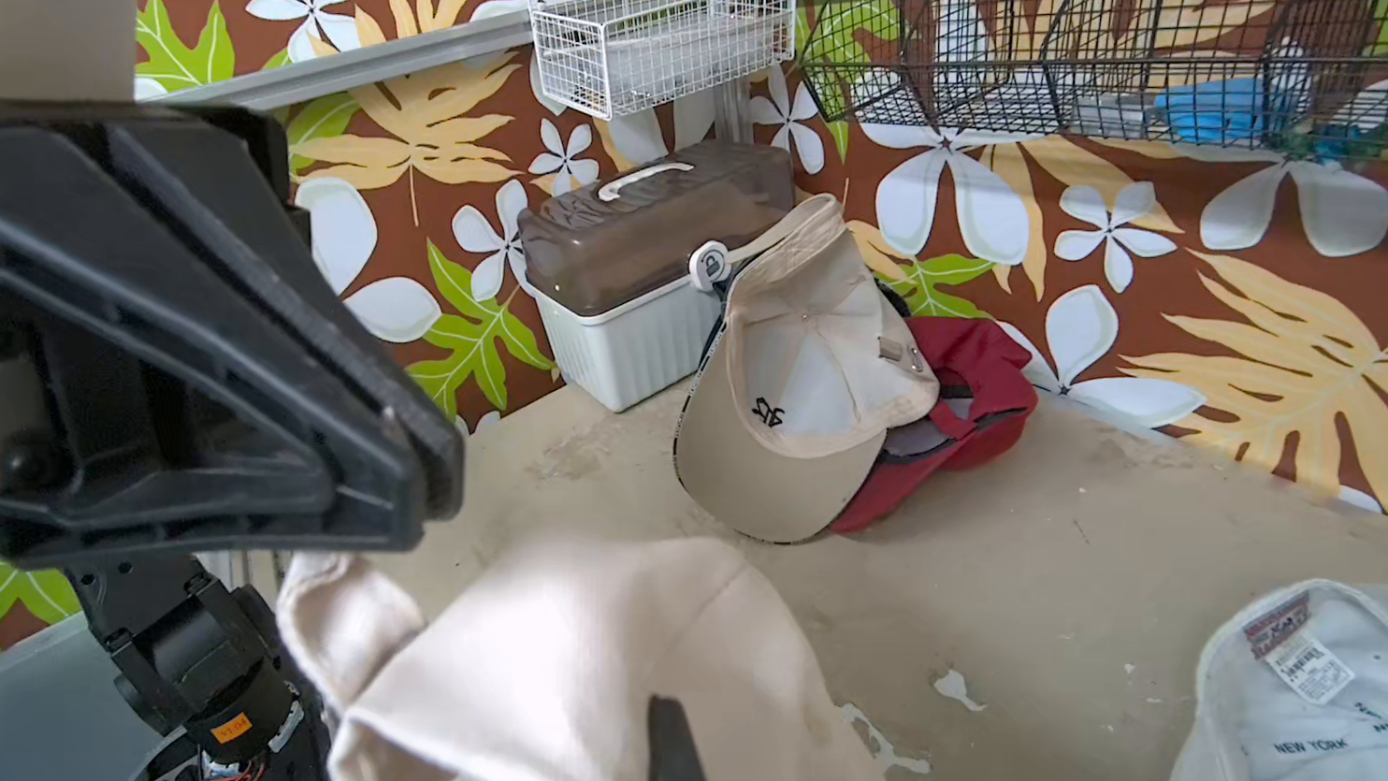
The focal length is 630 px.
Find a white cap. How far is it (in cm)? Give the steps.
Location: (816, 375)
Endpoints: (695, 498), (879, 290)
Size in the image = √((879 − 695)² + (498 − 290)²) = 278 px
True size ≈ 24.5 cm
Distance = focal length × true size / size in the image = 630 × 24.5 / 278 = 55.5 cm
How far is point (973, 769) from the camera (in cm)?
38.5
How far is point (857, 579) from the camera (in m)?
0.51
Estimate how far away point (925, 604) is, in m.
0.48
